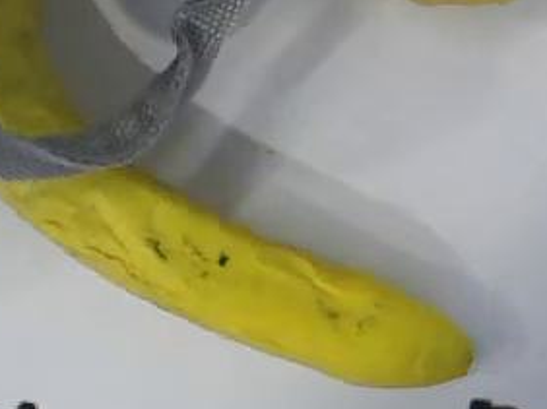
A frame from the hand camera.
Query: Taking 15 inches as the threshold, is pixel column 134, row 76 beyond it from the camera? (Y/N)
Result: N
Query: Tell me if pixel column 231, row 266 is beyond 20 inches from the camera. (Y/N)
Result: N
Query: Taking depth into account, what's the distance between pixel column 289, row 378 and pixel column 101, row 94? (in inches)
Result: roughly 4.3 inches
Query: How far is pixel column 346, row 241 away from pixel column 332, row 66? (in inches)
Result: roughly 2.2 inches
